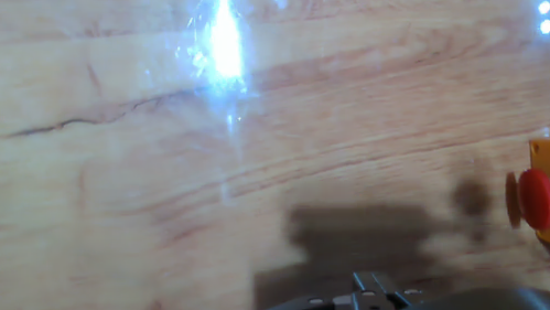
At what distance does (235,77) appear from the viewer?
336 mm

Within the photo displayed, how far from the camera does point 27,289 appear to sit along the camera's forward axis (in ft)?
1.119

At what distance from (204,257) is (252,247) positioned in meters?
0.034

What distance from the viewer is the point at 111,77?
0.332 meters

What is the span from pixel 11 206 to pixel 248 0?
20.8 cm

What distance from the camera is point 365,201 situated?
0.347m

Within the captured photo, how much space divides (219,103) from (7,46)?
139 millimetres

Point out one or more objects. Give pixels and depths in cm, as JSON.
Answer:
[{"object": "button", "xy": [537, 199], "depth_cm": 31.1}]

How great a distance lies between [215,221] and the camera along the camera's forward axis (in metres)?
0.343

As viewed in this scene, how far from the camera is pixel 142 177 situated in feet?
1.110

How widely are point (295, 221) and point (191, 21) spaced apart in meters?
0.151

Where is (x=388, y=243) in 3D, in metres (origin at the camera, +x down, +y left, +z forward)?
(0.063, -0.081, 0.350)

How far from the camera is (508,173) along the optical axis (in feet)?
1.151

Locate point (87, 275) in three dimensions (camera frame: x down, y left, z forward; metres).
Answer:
(0.082, 0.128, 0.342)

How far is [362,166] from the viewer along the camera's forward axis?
1.132 ft
